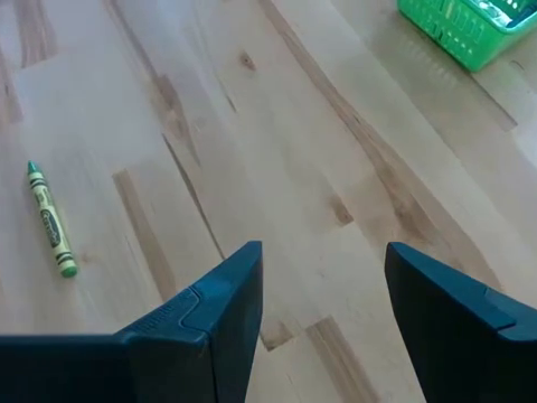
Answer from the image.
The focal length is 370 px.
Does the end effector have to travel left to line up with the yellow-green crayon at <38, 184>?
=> yep
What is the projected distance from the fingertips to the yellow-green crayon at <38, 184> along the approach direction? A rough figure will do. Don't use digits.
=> one hundred forty-one millimetres
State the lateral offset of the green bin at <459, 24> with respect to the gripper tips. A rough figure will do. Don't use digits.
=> right one hundred three millimetres
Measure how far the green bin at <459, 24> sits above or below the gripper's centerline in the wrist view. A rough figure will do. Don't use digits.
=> up eighty-two millimetres
